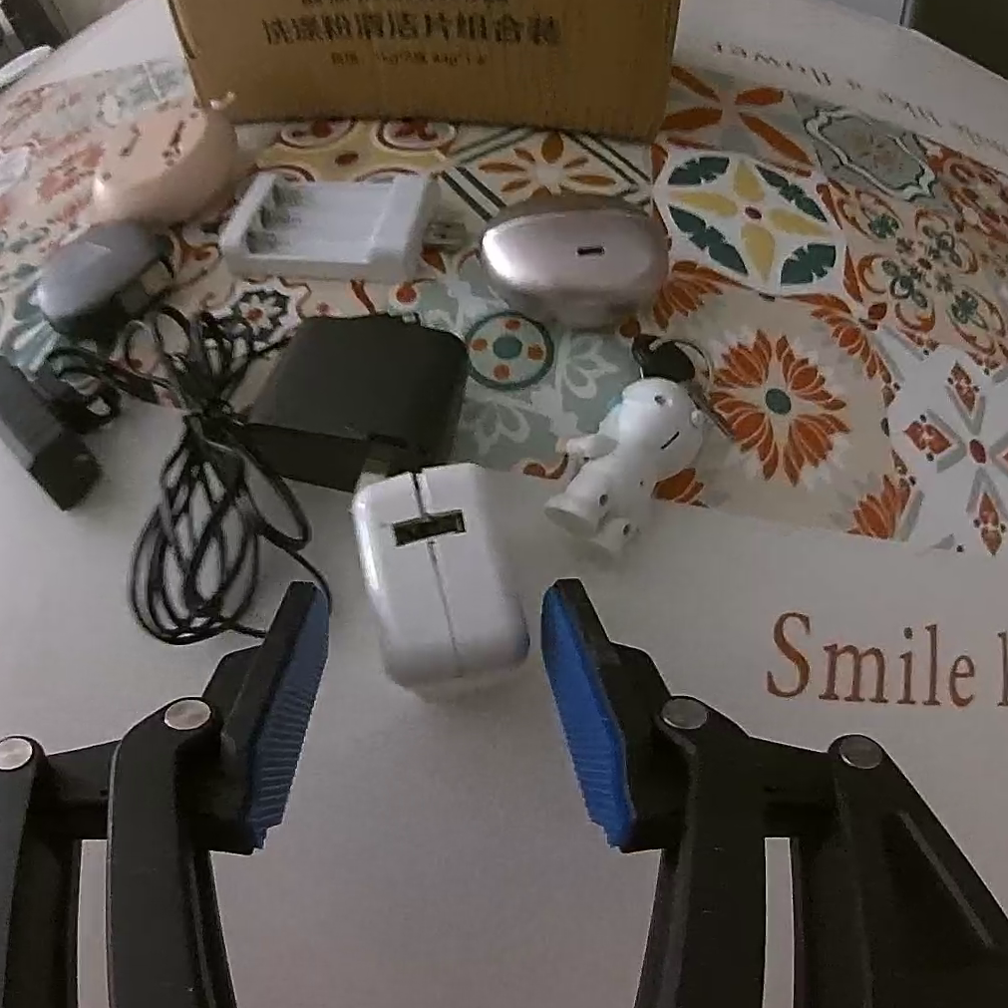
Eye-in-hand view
Measure longest side of the white charger at (433, 558).
approximately 4.4 centimetres

Seen from the camera, which is farther off, the little white figurine or the white charger at (433, 558)?
the little white figurine

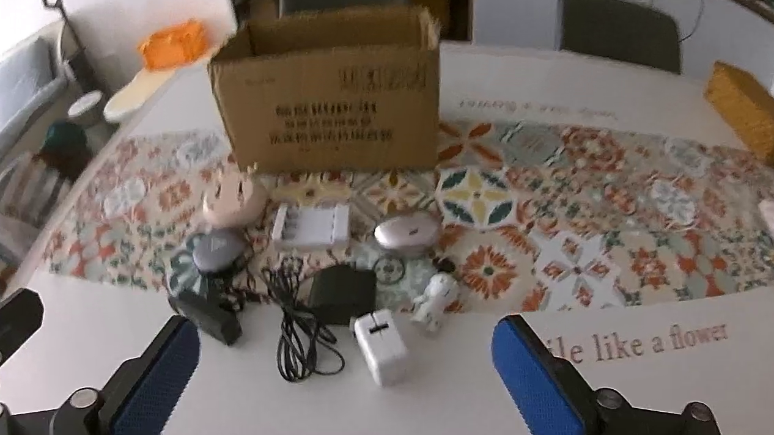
Seen from the camera, which is farther off, the white charger at (377, 335) or the little white figurine at (442, 291)?
the little white figurine

